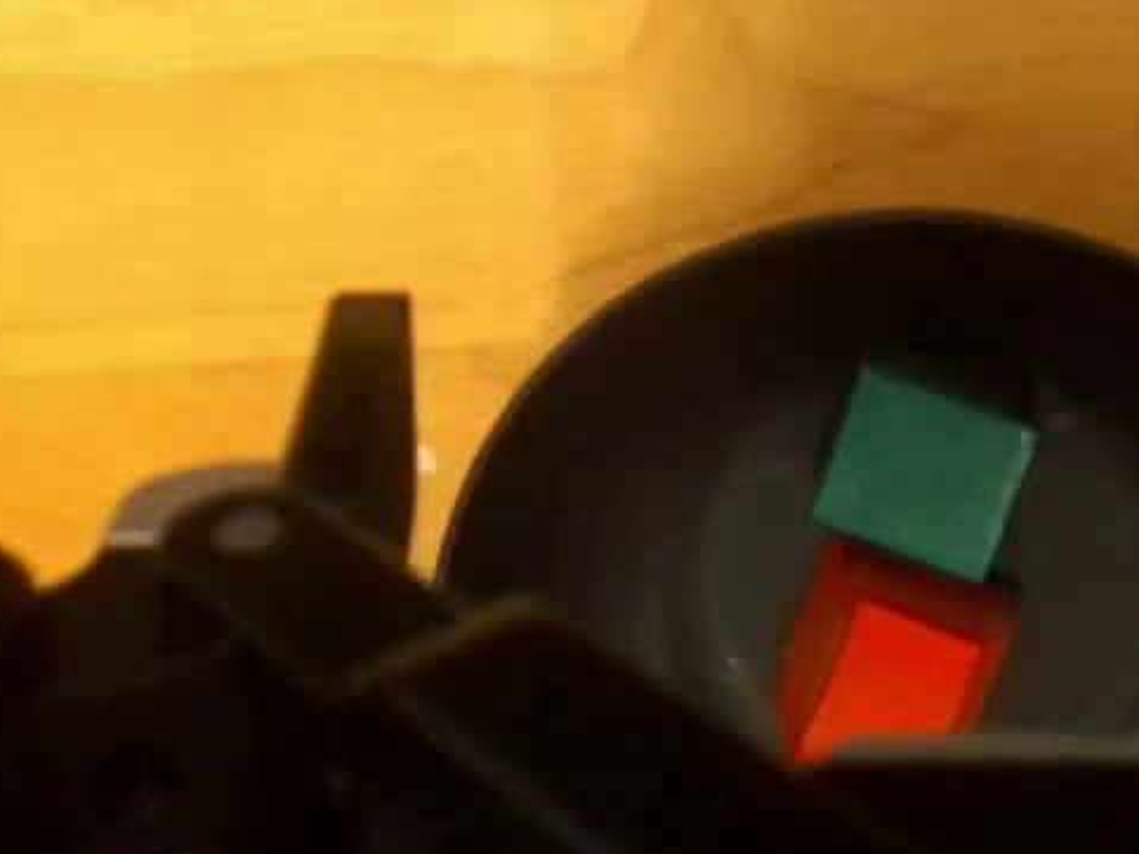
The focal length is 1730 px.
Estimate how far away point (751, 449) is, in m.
0.355
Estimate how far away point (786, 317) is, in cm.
32.9
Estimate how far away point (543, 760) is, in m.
0.085
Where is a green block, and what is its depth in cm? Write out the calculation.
Location: (930, 456)
Opposite edges: (836, 443), (1011, 507)
Apparent size = √((1011 − 836)² + (507 − 443)²) = 186 px
Physical size ≈ 3.4 cm
Depth = focal length × physical size ÷ apparent size = 1730 × 3.4 ÷ 186 = 31.6 cm
